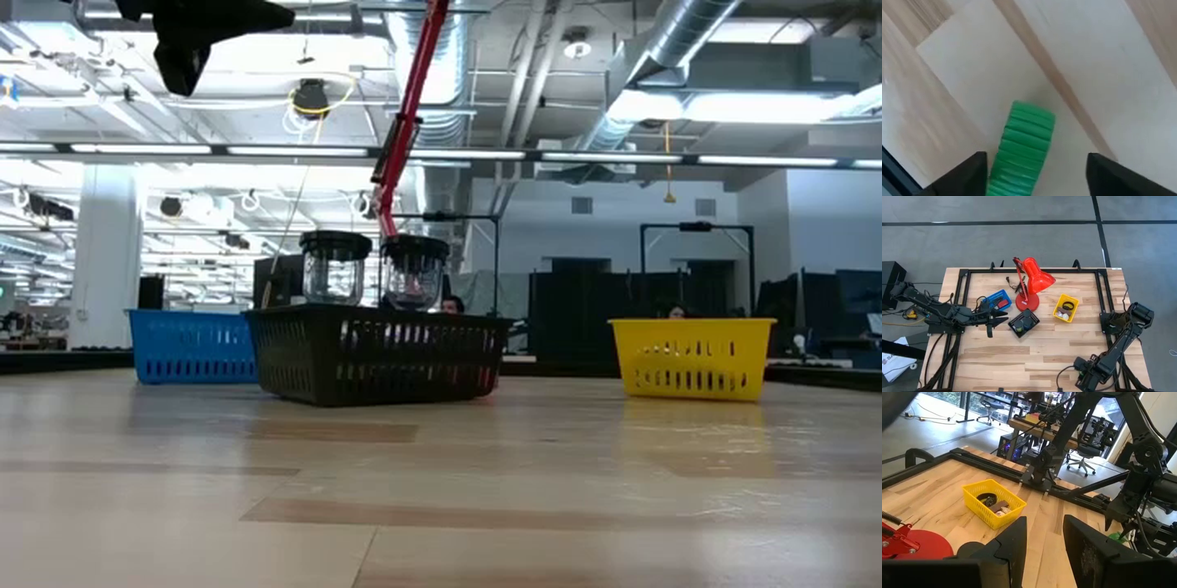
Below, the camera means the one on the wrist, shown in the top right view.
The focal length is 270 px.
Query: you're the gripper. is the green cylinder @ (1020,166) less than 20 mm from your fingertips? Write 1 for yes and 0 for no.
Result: 1
